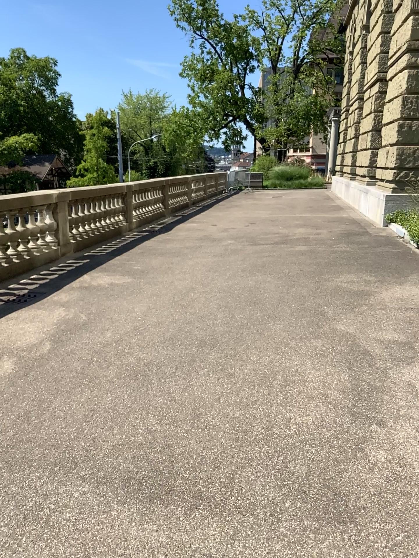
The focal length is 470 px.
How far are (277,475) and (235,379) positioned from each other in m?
1.03

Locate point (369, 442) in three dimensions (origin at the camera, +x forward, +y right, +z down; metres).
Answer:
(2.53, 0.87, 0.92)

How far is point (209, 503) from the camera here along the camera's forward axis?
2100 mm

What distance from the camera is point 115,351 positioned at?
3736mm

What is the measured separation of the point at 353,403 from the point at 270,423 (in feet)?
1.90

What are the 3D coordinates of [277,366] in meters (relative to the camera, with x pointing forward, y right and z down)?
(3.45, 0.51, 0.69)

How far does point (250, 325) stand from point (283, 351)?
641 millimetres

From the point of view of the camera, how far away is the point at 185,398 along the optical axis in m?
3.00

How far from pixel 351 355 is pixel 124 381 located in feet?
5.67

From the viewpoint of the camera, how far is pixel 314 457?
7.91 feet

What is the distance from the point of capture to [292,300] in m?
4.93

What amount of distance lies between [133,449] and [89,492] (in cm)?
36

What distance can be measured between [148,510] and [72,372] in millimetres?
1518

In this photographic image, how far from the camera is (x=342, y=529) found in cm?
195

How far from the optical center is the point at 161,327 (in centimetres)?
427

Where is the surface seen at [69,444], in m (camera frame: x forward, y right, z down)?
(2.53, -0.75, 0.93)

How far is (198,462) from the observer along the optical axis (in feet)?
7.83

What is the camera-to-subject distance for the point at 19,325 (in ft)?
14.7
